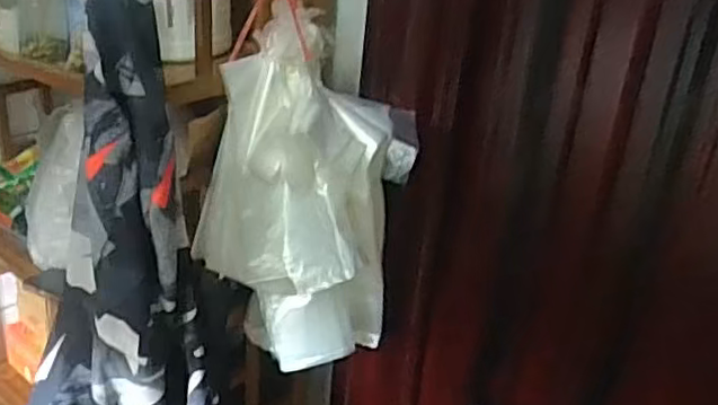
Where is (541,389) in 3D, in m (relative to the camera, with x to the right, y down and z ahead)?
(0.205, 0.217, 0.878)

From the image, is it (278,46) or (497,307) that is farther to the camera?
(497,307)

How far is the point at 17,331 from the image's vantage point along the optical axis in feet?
3.702

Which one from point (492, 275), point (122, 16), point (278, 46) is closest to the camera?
point (122, 16)

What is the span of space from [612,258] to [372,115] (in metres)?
0.284

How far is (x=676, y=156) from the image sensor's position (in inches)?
28.65

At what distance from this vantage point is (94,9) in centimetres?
59.6

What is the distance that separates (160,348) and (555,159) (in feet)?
1.471

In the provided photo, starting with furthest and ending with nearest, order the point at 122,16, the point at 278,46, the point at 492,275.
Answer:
the point at 492,275
the point at 278,46
the point at 122,16

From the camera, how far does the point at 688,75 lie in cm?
70.8

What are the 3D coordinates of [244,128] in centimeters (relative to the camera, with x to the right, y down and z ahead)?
(-12.1, -7.8, 75.2)

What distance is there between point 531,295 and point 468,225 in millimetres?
104

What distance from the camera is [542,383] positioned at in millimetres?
876

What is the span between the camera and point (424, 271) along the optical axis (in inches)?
36.09

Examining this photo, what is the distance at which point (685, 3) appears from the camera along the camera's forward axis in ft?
2.282

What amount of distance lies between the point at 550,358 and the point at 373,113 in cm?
34.3

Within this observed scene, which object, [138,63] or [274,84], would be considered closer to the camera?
[138,63]

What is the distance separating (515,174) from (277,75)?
277 mm

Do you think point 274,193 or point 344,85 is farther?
point 344,85

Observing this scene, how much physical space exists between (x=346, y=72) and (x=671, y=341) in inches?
17.48

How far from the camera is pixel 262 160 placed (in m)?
0.764

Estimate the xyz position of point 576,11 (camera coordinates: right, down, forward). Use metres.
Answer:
(0.200, -0.180, 0.752)

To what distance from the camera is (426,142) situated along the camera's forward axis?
0.859m
